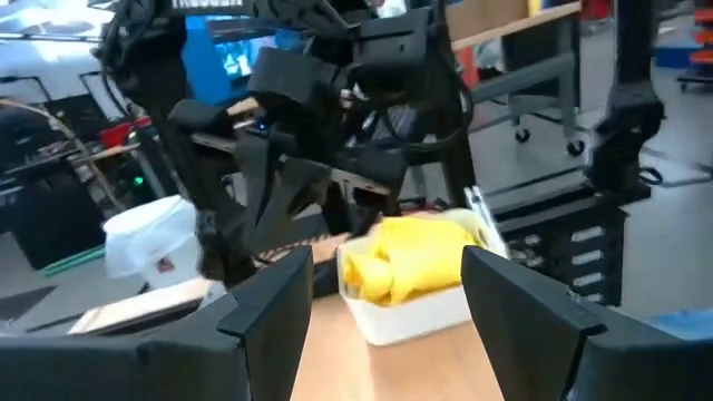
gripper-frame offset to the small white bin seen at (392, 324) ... right 2.7 centimetres, down 21.2 centimetres and forward 24.2 centimetres
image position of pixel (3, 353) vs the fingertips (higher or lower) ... lower
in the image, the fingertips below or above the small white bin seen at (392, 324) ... above
